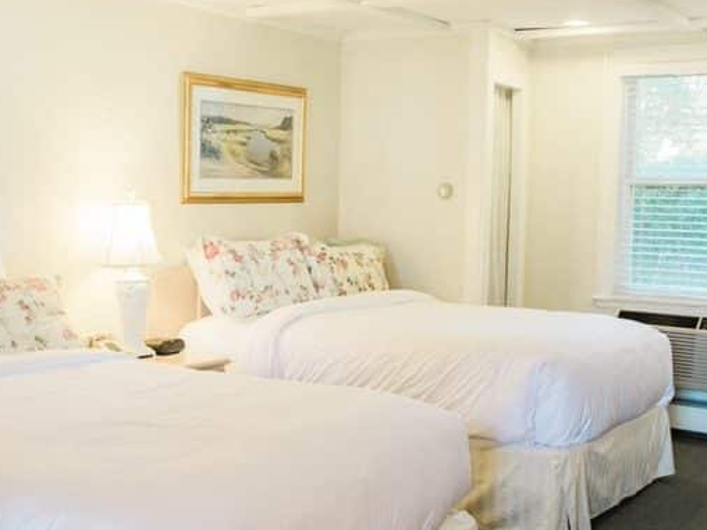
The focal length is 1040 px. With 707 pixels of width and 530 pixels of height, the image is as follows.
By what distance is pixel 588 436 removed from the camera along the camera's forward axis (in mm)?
4063

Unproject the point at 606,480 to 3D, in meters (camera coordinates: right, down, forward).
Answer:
(1.05, 0.90, 4.33)

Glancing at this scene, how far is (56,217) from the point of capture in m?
4.52

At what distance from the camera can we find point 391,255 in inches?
247

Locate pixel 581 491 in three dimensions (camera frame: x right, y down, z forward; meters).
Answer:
(0.90, 0.89, 4.09)

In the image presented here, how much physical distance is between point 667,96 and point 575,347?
2374mm

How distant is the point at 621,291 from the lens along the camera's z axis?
6.20m

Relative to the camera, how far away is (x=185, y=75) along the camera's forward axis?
5.18m

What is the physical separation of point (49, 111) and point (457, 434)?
2.38 m

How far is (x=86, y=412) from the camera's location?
2.93 m

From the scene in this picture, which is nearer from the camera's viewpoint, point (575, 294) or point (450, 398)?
point (450, 398)

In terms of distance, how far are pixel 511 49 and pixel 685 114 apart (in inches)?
41.9

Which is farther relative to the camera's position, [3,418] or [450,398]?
[450,398]

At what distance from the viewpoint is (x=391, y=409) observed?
3.07m

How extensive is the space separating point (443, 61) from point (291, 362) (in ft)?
7.56

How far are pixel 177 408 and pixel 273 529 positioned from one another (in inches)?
34.3

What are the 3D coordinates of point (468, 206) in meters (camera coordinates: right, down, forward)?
(0.65, -0.33, 5.90)

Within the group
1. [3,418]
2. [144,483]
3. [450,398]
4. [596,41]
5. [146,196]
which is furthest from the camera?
[596,41]

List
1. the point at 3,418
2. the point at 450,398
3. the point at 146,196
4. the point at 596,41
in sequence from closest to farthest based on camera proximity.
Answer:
the point at 3,418 → the point at 450,398 → the point at 146,196 → the point at 596,41

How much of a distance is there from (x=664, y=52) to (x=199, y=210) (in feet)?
9.19

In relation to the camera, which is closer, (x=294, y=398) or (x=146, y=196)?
(x=294, y=398)

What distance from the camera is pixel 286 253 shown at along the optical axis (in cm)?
536

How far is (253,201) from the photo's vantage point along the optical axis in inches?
224
